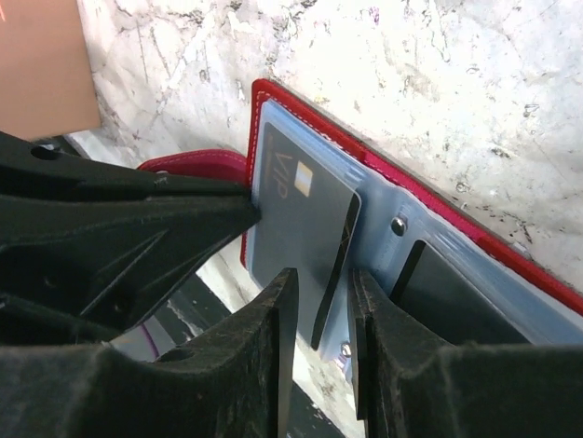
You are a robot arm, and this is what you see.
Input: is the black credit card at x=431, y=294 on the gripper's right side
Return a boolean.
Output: true
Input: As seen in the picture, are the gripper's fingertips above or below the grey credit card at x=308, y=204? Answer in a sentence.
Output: The gripper's fingertips appear below the grey credit card at x=308, y=204 in the picture.
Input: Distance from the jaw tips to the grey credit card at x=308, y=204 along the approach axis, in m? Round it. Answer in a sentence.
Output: In the pointing direction, the distance still to close between the jaws and the grey credit card at x=308, y=204 is 0.02 meters.
